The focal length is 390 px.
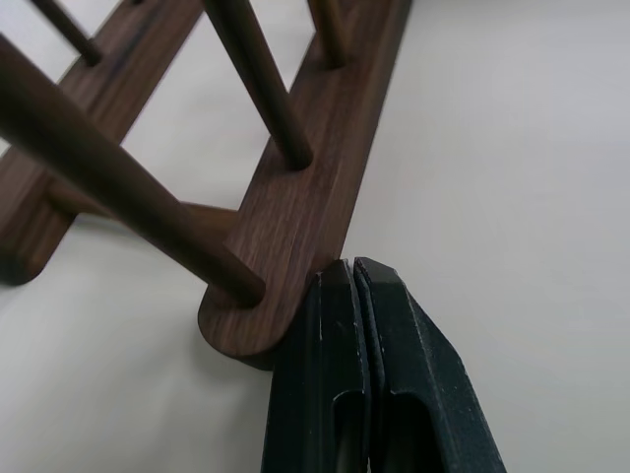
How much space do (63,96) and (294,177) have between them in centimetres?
5.6

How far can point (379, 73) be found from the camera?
117mm

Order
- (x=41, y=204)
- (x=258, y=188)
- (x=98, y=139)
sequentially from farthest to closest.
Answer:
(x=41, y=204) > (x=258, y=188) > (x=98, y=139)

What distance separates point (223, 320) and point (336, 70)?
0.080 meters

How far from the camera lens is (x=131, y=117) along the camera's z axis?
6.27 inches

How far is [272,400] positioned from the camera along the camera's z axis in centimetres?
6.1

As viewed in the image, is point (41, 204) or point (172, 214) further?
point (41, 204)

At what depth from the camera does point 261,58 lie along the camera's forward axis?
0.075 metres

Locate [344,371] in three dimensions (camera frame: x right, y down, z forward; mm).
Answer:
(4, 21, 61)

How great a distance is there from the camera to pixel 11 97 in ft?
0.155

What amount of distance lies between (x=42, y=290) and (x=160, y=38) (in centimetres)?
11.8

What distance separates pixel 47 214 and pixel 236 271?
10.0 centimetres

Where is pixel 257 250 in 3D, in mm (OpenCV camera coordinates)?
(-14, 3, 92)

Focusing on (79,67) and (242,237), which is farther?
(79,67)

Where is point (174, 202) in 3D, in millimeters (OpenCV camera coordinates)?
(-23, -6, 63)

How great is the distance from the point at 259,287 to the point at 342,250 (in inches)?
1.11

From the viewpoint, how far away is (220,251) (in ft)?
0.243

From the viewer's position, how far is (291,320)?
0.256ft

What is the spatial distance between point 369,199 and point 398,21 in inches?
2.68

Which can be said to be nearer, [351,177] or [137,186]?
[137,186]

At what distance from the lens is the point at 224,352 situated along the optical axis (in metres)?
0.083

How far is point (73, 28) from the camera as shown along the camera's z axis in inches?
6.01

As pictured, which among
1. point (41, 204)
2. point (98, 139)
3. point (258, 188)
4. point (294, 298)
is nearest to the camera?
point (98, 139)
